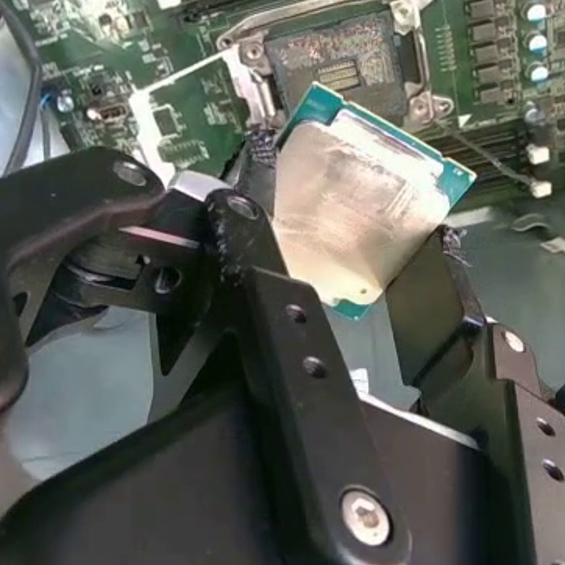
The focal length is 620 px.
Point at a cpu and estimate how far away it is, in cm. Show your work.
Location: (361, 200)
Opposite edges: (275, 161), (416, 247)
Span in pixels = √((416 − 275)² + (247 − 161)²) = 165 px
True span ≈ 4.1 cm
Depth = focal length × true span / span in pixels = 620 × 4.1 / 165 = 15.4 cm
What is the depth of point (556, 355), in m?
0.248
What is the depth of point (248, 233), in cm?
10.7
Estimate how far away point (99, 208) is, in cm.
9.2
